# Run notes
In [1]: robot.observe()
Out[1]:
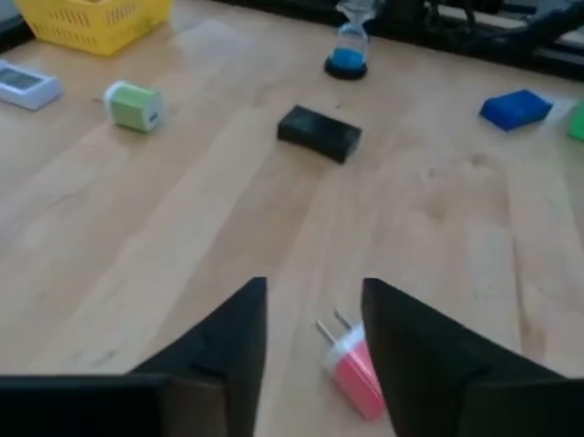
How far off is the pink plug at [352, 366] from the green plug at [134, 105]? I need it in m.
0.246
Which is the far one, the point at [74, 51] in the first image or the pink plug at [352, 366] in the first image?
point at [74, 51] in the first image
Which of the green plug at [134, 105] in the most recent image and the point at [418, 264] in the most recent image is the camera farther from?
green plug at [134, 105] in the most recent image
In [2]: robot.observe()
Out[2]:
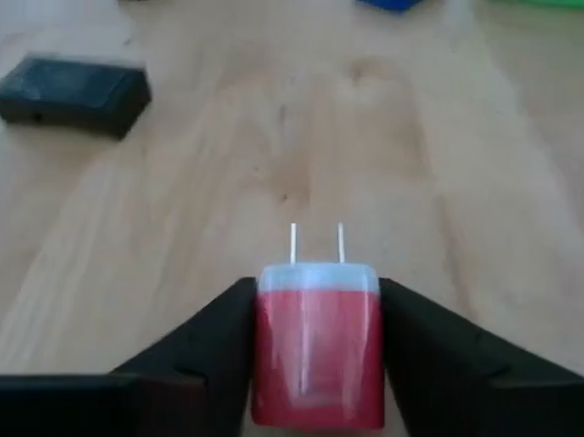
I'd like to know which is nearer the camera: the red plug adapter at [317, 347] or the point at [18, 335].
red plug adapter at [317, 347]
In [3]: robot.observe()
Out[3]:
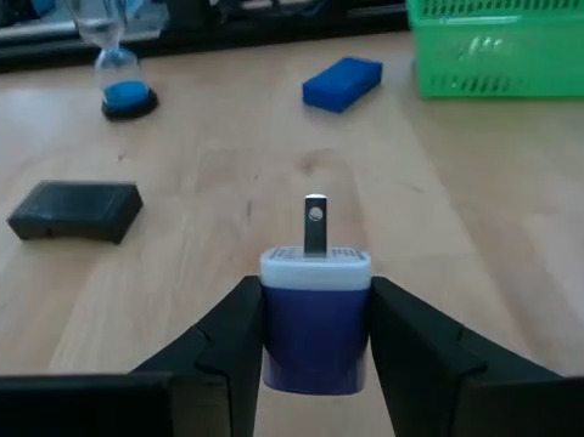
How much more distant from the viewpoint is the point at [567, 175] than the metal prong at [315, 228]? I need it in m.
0.115
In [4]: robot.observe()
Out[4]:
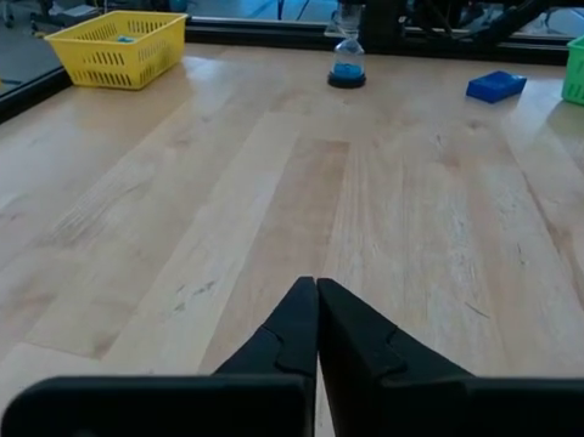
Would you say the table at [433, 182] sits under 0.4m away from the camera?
yes
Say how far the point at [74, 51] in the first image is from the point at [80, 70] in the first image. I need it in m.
0.044
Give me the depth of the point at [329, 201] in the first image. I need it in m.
0.283
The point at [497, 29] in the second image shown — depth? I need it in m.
0.221
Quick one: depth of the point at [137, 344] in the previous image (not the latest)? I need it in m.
0.161
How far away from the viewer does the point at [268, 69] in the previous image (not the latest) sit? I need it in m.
0.369
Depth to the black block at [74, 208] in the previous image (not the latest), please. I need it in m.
0.209
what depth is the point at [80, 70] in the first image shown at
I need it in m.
0.372
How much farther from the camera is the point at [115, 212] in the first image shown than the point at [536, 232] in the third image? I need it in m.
0.064
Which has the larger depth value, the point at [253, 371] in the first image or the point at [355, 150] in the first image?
point at [355, 150] in the first image
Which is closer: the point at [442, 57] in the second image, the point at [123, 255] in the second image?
point at [123, 255] in the second image
